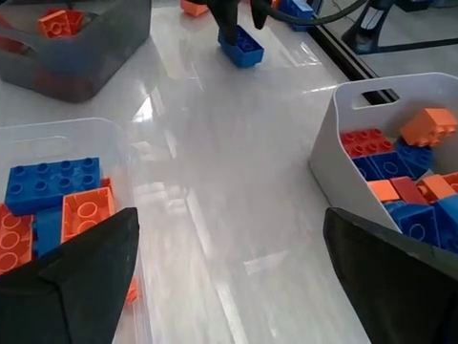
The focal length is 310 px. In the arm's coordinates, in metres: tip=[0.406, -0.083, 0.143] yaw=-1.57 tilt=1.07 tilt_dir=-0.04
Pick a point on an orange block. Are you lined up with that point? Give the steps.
Orange block: at (433, 124)
Going straight down, the gripper lands at: (200, 330)
Gap right in the picture ≈ 0.206 m
Gap up in the picture ≈ 0.158 m
Picture right, in the arm's axes = (cos(yaw), sin(yaw)) = (cos(-1.57), sin(-1.57)) = (0.001, -1.000)
Picture up, in the arm's axes = (-sin(yaw), cos(yaw)) = (1.000, 0.001)
Move = gap right * picture right + gap up * picture up = 0.206 * (0.001, -1.000) + 0.158 * (1.000, 0.001) = (0.158, -0.206) m
Goal = tip + move = (0.406, -0.083) + (0.158, -0.206) = (0.564, -0.289) m
Distance to move = sqrt(0.158^2 + (-0.206)^2) = 0.260 m
Lined up (within 0.02 m)? 0.260 >= 0.02, so no
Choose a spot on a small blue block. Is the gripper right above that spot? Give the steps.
Small blue block: at (48, 219)
Going straight down, the gripper lands at: (200, 330)
Gap right in the picture ≈ -0.110 m
Gap up in the picture ≈ 0.058 m
Picture right, in the arm's axes = (cos(yaw), sin(yaw)) = (cos(-1.57), sin(-1.57)) = (0.001, -1.000)
Picture up, in the arm's axes = (-sin(yaw), cos(yaw)) = (1.000, 0.001)
Move = gap right * picture right + gap up * picture up = -0.110 * (0.001, -1.000) + 0.058 * (1.000, 0.001) = (0.058, 0.110) m
Goal = tip + move = (0.406, -0.083) + (0.058, 0.110) = (0.464, 0.027) m
Distance to move = sqrt(0.058^2 + 0.110^2) = 0.124 m
Lined up (within 0.02 m)? 0.124 >= 0.02, so no
